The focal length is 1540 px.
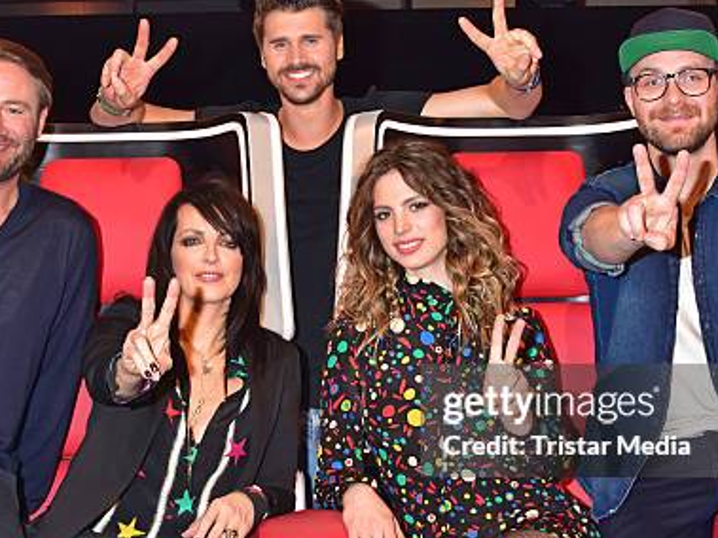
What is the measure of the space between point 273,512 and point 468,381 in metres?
0.37

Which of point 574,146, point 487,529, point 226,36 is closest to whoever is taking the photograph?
point 487,529

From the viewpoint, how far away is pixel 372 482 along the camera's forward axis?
240 cm

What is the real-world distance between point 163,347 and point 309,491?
0.60 metres

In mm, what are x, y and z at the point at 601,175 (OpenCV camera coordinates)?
(397, -153, 2542)

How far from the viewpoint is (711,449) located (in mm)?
2370

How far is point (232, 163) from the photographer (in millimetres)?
2677

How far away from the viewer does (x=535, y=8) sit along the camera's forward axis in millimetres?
6877

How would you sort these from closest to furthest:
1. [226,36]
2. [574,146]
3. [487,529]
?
[487,529] < [574,146] < [226,36]

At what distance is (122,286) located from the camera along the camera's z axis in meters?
2.63

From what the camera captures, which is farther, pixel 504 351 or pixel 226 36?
pixel 226 36

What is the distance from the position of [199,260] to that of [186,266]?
27 mm

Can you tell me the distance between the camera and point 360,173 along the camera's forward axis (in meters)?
2.62

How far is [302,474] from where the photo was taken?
2.60 metres

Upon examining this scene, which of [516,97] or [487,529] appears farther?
[516,97]

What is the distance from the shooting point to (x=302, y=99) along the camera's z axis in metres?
2.97

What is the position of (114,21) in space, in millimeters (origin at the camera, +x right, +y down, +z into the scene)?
(-1080, -1092, 6809)

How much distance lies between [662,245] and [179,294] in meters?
0.74

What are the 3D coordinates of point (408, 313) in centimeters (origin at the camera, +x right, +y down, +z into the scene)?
(8, 7, 247)

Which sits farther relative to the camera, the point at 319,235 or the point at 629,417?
the point at 319,235

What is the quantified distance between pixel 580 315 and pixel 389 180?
43 centimetres

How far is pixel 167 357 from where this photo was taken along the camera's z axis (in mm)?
2156

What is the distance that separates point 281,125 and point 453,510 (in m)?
1.01
